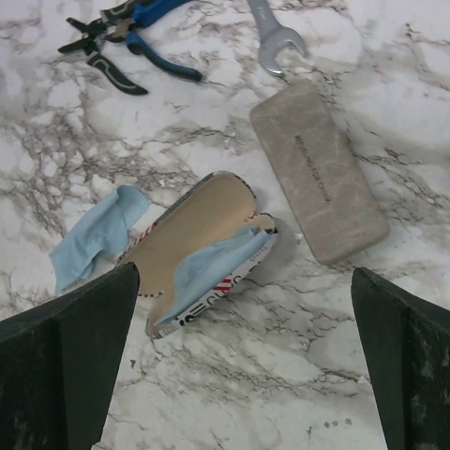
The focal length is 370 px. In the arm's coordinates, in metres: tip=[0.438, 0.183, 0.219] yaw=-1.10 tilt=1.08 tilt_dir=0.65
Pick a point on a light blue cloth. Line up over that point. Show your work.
Light blue cloth: pixel (100, 232)
Spot straight below the gripper: (321, 286)
Offset right in the picture ≈ -0.246 m
Offset up in the picture ≈ 0.066 m
Picture right, in the arm's axes = (cos(yaw), sin(yaw)) = (cos(-1.10), sin(-1.10)) = (0.454, -0.891)
Picture up, in the arm's axes = (-sin(yaw), cos(yaw)) = (0.891, 0.454)
Move = offset right · picture right + offset up · picture up = -0.246 · (0.454, -0.891) + 0.066 · (0.891, 0.454) = (-0.053, 0.249) m
Goal = tip + move = (0.438, 0.183) + (-0.053, 0.249) = (0.385, 0.432) m
Length of the move = √((-0.053)² + 0.249²) = 0.255 m
Lined up before the move (within 0.02 m)? 0.255 ≥ 0.02, so no
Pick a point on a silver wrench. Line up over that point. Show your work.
Silver wrench: pixel (277, 37)
Spot straight below the gripper: (321, 286)
Offset right in the picture ≈ -0.030 m
Offset up in the picture ≈ 0.252 m
Picture right, in the arm's axes = (cos(yaw), sin(yaw)) = (cos(-1.10), sin(-1.10)) = (0.454, -0.891)
Picture up, in the arm's axes = (-sin(yaw), cos(yaw)) = (0.891, 0.454)
Move = offset right · picture right + offset up · picture up = -0.030 · (0.454, -0.891) + 0.252 · (0.891, 0.454) = (0.211, 0.141) m
Goal = tip + move = (0.438, 0.183) + (0.211, 0.141) = (0.649, 0.324) m
Length of the move = √(0.211² + 0.141²) = 0.254 m
Lined up before the move (within 0.02 m)? 0.254 ≥ 0.02, so no
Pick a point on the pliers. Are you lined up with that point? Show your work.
Pliers: pixel (132, 23)
Spot straight below the gripper: (321, 286)
Offset right in the picture ≈ -0.204 m
Offset up in the picture ≈ 0.310 m
Picture right, in the arm's axes = (cos(yaw), sin(yaw)) = (cos(-1.10), sin(-1.10)) = (0.454, -0.891)
Picture up, in the arm's axes = (-sin(yaw), cos(yaw)) = (0.891, 0.454)
Move = offset right · picture right + offset up · picture up = -0.204 · (0.454, -0.891) + 0.310 · (0.891, 0.454) = (0.184, 0.323) m
Goal = tip + move = (0.438, 0.183) + (0.184, 0.323) = (0.622, 0.506) m
Length of the move = √(0.184² + 0.323²) = 0.372 m
Lined up (within 0.02 m)? 0.372 ≥ 0.02, so no
